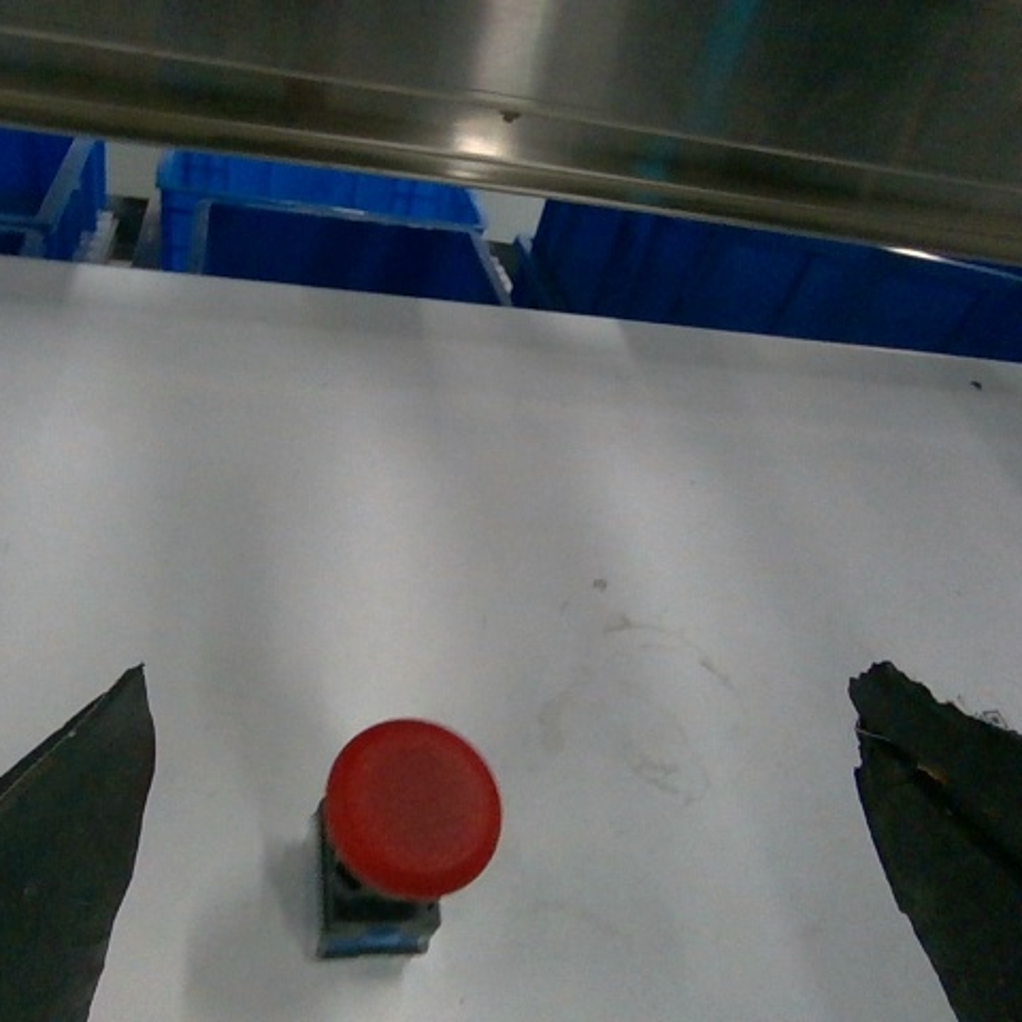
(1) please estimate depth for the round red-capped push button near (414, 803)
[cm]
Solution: Around 18.1 centimetres.
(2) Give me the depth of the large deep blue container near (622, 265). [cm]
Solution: 78.6 centimetres or so.
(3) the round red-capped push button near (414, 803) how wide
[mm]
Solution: About 37 millimetres across.
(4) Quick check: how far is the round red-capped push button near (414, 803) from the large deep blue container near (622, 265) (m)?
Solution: roughly 0.699 metres
